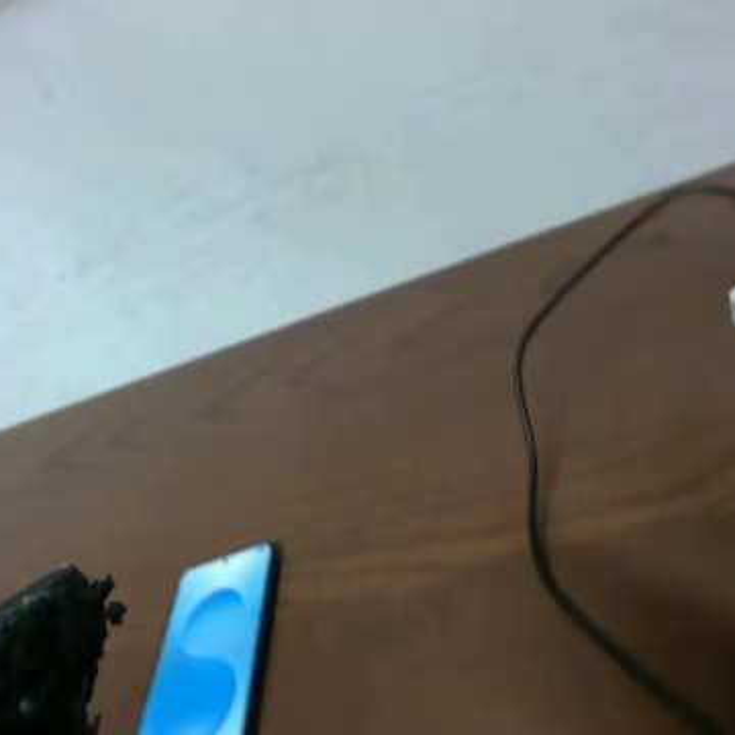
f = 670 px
In the wrist camera image, does the gripper need to move up or down to point straight at the phone?
1. up
2. down
2
Tool tip moves 30 centimetres along its heading. Still short of the phone afterwards?
1. Yes
2. No
2
Sideways adjustment for the phone?
1. 11 centimetres to the right
2. 11 centimetres to the left
2
